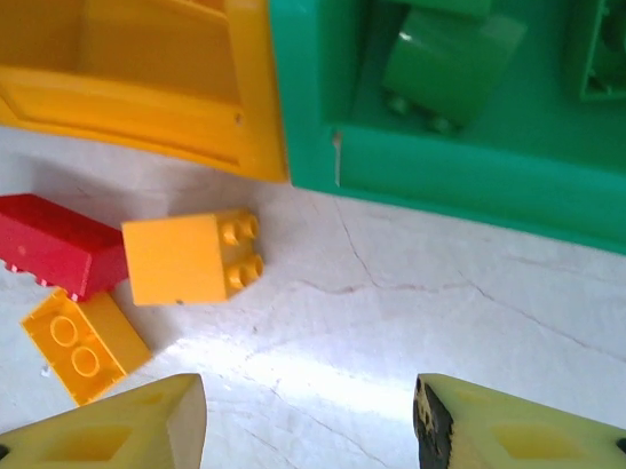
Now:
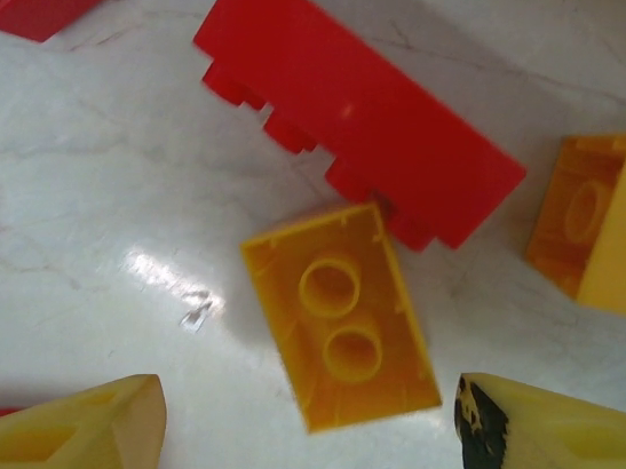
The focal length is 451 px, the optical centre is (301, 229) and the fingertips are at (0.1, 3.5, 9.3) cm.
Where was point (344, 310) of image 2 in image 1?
[74, 340]
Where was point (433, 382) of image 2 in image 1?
[116, 365]
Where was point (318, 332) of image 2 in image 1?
[68, 354]
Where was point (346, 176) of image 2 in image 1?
[40, 277]
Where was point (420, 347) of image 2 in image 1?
[106, 349]
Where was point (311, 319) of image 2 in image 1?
[63, 349]
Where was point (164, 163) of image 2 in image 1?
[6, 288]
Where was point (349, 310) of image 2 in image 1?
[76, 339]
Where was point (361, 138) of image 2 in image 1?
[32, 260]
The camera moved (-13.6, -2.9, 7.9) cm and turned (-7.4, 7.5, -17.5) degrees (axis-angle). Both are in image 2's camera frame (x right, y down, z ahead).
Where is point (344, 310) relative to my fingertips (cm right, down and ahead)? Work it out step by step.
In image 1: (74, 340)
Lens distortion: small
Without the rotation = (74, 340) rotated by (7.4, -7.5, 17.5) degrees = (-17, 200)
Parallax in x = -17 - 344 = -361 px
Pixels from centre = -17 - 301 = -318 px
Depth = (focal length · move right - pixels from centre · move ahead) / parallax = (451 · (-13.6) - (-318) · 7.9) / (-361) = (-6133.6 - (-2512.2)) / (-361) = -3621.4 / (-361) = 10.0 cm
Right of the camera = (x - centre x) · depth / focal length = (344 - 301) · 10.0 / 451 = 1.0 cm
Down from the camera = (y - centre y) · depth / focal length = (310 - 229) · 10.0 / 451 = 1.8 cm
From the fingertips = (right, down, depth) - fingertips = (1.0, 1.8, 10.0) - (0.1, 3.5, 9.3) = (0.9, -1.7, 0.7) cm
Would closing now pinch that exact spot? maybe
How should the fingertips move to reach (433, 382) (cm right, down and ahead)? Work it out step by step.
In image 1: (116, 365)
Lens distortion: small
Without the rotation = (116, 365) rotated by (7.4, -7.5, 17.5) degrees = (23, 238)
Parallax in x = 23 - 433 = -410 px
Pixels from centre = 23 - 301 = -278 px
Depth = (focal length · move right - pixels from centre · move ahead) / parallax = (451 · (-13.6) - (-278) · 7.9) / (-410) = (-6133.6 - (-2196.2)) / (-410) = -3937.4 / (-410) = 9.6 cm
Right of the camera = (x - centre x) · depth / focal length = (433 - 301) · 9.6 / 451 = 2.8 cm
Down from the camera = (y - centre y) · depth / focal length = (382 - 229) · 9.6 / 451 = 3.3 cm
From the fingertips = (right, down, depth) - fingertips = (2.8, 3.3, 9.6) - (0.1, 3.5, 9.3) = (2.7, -0.2, 0.3) cm
Would closing now pinch that exact spot? maybe
